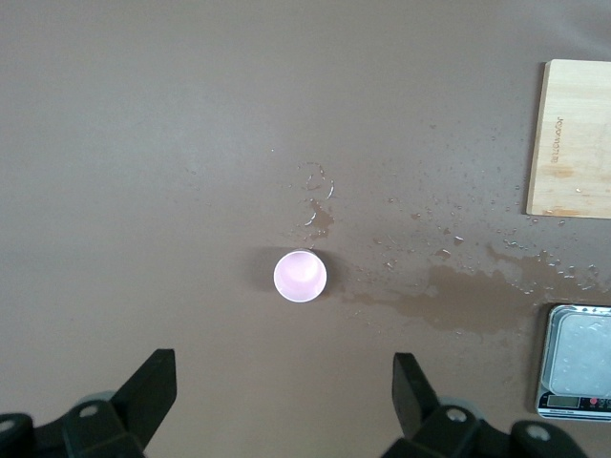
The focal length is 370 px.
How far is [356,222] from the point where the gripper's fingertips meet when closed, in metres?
0.464

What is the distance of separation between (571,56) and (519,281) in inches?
14.35

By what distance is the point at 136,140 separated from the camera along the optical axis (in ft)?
1.960

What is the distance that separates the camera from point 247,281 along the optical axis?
24.69 inches

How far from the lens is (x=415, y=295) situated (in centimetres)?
62.8

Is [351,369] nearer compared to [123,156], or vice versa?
[123,156]

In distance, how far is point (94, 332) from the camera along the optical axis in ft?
2.103

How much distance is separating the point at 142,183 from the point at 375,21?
1.486ft

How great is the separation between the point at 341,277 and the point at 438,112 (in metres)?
0.310

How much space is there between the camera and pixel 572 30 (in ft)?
1.870

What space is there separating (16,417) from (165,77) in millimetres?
586

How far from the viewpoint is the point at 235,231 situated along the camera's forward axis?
0.616 m

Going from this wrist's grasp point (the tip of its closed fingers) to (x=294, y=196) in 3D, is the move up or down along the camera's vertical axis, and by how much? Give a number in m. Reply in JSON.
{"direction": "up", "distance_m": 0.123}

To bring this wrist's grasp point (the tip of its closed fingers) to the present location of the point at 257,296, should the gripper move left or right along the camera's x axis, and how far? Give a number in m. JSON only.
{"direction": "left", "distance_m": 0.077}

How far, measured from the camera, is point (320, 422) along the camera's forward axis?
2.164 feet

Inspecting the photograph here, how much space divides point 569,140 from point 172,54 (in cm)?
64.1

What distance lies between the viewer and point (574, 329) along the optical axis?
594mm

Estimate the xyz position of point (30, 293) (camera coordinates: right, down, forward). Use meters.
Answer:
(-0.480, 0.104, 0.632)

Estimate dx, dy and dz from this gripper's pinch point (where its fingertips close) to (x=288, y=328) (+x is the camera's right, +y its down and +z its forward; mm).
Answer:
(-24, 103, 473)

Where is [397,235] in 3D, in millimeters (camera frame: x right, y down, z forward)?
(148, 3, 615)

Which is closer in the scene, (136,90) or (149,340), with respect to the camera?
(136,90)

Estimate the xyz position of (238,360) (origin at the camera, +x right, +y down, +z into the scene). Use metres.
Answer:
(-0.123, 0.222, 0.646)

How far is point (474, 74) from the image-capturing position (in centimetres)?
58.0

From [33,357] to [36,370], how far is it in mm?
25

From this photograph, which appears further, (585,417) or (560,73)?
(585,417)
